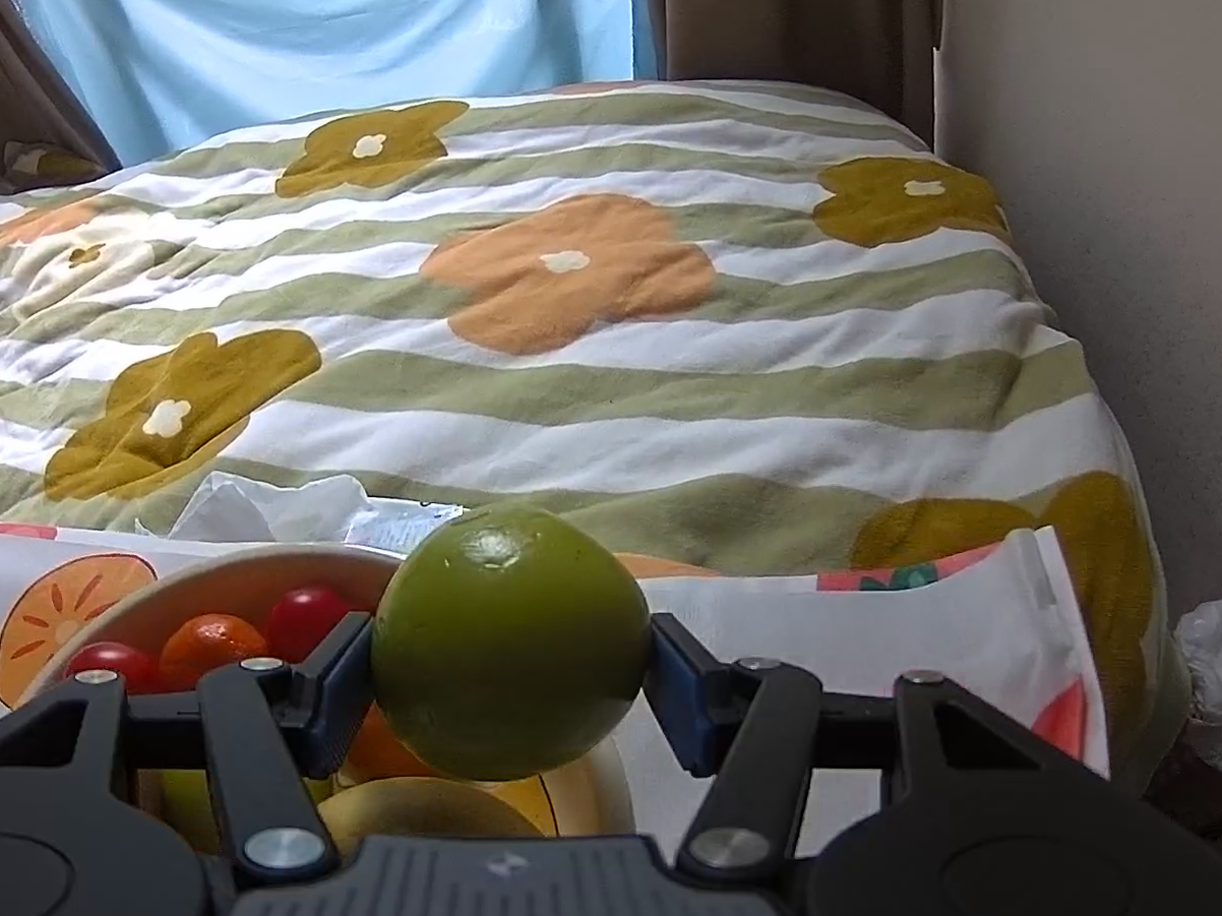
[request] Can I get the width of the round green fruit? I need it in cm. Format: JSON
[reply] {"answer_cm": 4.5}
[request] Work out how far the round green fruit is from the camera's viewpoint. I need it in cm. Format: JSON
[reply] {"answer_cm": 11.3}
